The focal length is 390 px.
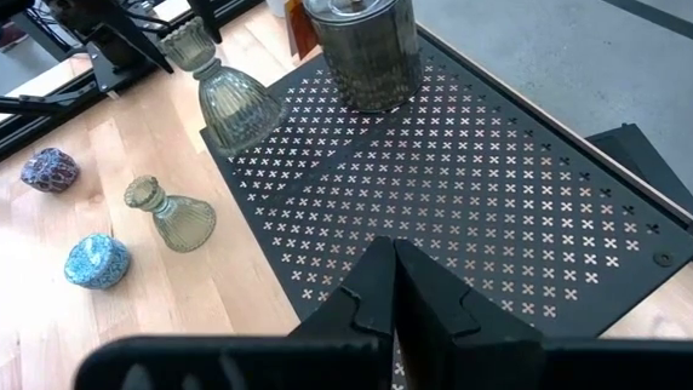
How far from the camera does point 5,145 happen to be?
2.157 ft

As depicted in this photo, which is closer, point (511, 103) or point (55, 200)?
point (511, 103)

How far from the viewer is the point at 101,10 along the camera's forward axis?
25.2 centimetres

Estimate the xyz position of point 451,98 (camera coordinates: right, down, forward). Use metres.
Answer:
(0.084, -0.077, 0.312)

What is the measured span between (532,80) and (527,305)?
1.476m

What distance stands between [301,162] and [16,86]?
2.974 metres

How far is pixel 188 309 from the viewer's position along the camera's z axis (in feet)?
1.430

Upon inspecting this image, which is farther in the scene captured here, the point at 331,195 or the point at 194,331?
the point at 194,331

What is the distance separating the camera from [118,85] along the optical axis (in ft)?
2.153

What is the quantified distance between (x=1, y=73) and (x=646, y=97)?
11.553 feet

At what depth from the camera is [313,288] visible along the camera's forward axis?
0.264 metres

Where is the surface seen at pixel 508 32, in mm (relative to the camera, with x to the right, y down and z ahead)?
(687, -691, 1632)

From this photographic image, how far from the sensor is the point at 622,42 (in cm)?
144.9

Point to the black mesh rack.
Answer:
(505, 179)

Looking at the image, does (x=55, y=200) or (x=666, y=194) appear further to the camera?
(x=666, y=194)

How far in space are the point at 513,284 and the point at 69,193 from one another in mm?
617

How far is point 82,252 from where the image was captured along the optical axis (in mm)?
464

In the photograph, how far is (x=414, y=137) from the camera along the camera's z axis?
303 mm
